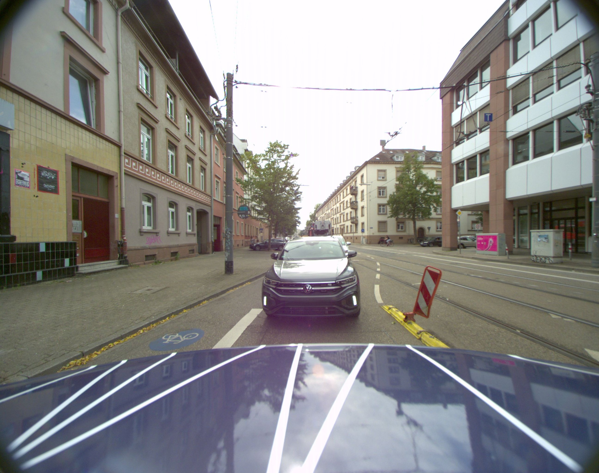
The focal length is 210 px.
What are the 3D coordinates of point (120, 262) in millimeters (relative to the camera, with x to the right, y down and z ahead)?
(-7326, 946, 8538)

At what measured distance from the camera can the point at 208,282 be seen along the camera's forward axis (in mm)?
7476

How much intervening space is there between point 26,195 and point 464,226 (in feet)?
171

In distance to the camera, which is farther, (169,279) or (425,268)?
(425,268)

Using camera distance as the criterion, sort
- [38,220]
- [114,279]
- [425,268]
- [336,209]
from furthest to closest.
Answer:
1. [336,209]
2. [425,268]
3. [114,279]
4. [38,220]

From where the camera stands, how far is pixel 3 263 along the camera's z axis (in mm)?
5118

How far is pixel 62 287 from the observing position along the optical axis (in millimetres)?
6107

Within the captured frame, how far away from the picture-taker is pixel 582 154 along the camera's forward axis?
10539 millimetres

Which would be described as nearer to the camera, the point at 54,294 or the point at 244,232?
the point at 54,294

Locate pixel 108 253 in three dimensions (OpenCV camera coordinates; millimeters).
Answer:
(-7615, 563, 8311)

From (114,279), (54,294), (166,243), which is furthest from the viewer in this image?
(166,243)

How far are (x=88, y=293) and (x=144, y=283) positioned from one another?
4.71ft

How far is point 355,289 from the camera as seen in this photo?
3669 millimetres

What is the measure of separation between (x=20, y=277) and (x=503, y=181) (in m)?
23.4

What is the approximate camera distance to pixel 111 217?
8327 millimetres

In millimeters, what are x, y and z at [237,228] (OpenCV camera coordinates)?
(-8188, -1300, 27143)

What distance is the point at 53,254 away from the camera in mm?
6171

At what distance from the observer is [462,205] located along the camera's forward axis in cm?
1802

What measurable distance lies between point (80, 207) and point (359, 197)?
42.0 meters

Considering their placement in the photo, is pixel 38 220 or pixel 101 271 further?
pixel 101 271

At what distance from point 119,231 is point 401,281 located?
11.2 metres

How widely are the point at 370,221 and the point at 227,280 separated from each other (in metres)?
34.6

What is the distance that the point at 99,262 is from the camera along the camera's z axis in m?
8.02
